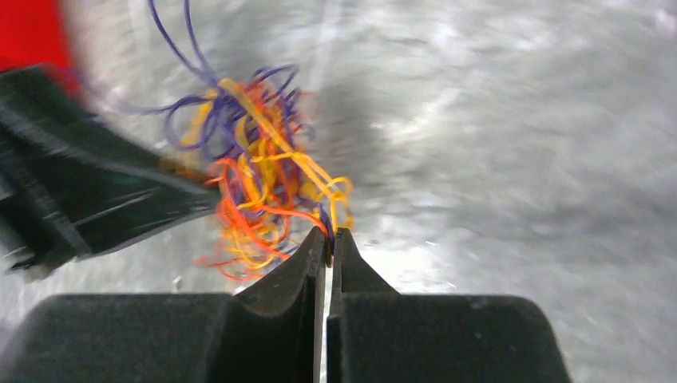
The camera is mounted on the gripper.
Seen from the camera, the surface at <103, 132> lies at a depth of 7.6in.
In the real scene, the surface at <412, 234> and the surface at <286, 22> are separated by 6.1in, point to point.
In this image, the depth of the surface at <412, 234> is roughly 7.9in.
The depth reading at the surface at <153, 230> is 8.1in.
